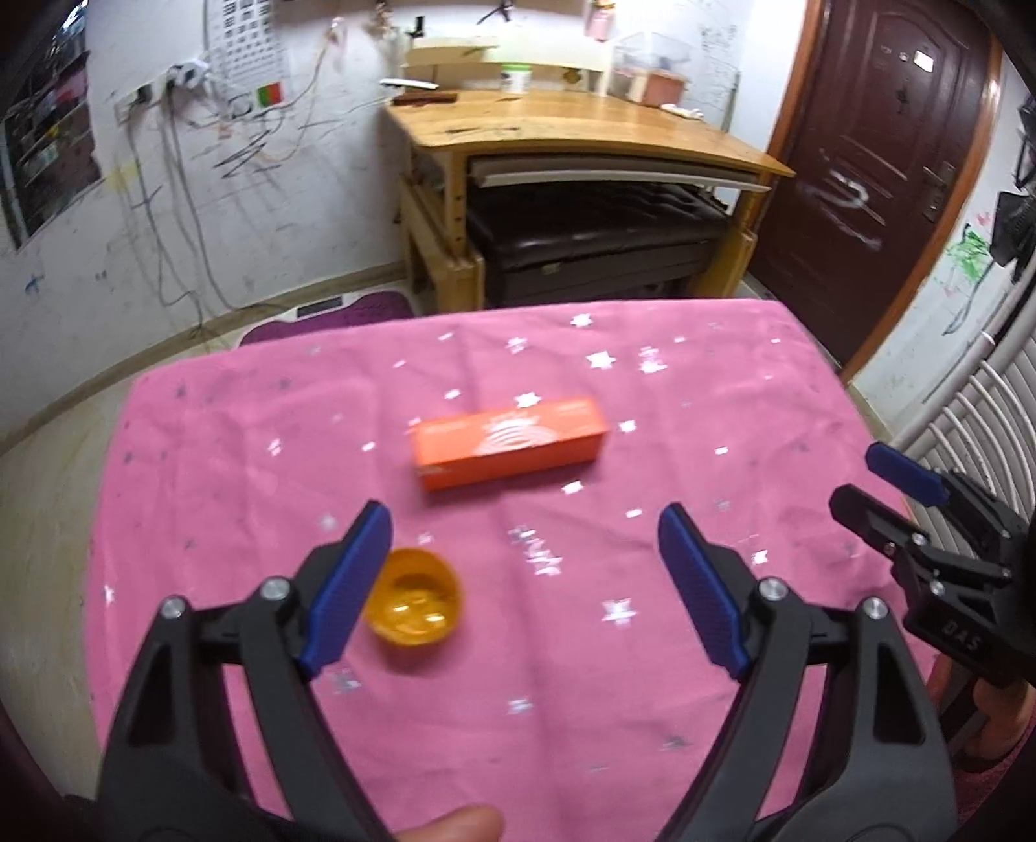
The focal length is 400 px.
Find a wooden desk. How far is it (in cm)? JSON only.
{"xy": [583, 130], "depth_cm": 67.9}
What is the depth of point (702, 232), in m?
1.068
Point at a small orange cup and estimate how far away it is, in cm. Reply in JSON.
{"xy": [415, 596], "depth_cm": 15.7}
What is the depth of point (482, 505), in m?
0.187
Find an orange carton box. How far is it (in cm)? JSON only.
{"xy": [510, 442], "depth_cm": 18.2}
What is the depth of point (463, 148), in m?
0.561
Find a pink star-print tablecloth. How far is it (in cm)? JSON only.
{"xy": [583, 648], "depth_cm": 14.9}
